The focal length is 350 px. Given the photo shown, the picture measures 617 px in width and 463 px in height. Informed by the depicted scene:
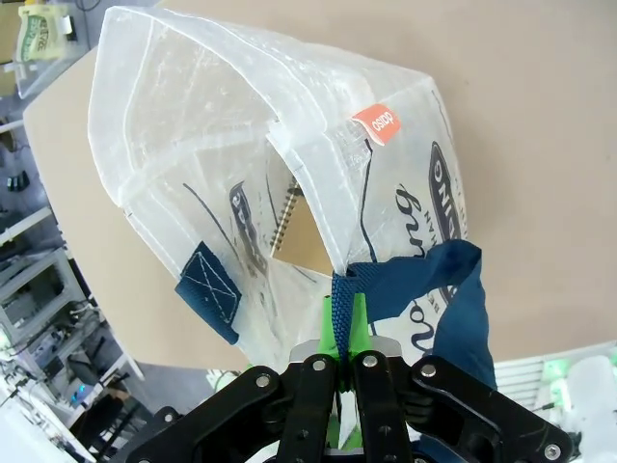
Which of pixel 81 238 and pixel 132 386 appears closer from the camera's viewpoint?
pixel 81 238

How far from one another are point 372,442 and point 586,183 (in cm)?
41.9

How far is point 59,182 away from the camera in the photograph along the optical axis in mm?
530

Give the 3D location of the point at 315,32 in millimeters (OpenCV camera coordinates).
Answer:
(7, -225, 339)

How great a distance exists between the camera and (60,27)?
1.153m

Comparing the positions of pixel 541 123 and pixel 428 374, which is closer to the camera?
pixel 428 374

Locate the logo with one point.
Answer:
(449, 197)

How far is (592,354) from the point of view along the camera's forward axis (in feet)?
1.820

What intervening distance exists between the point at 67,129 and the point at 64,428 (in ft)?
6.996

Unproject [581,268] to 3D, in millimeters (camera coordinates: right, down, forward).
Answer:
(363, 41, 366)

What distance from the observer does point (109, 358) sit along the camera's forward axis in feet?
7.546

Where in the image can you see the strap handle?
(467, 316)

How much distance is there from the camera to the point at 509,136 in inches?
13.07

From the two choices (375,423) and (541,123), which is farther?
(541,123)

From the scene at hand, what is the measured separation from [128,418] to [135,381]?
1.886ft

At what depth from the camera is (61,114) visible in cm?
46.7

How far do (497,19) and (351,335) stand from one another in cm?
35.7

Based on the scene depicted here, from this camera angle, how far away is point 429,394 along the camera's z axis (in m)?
0.097

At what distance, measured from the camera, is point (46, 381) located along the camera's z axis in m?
1.786
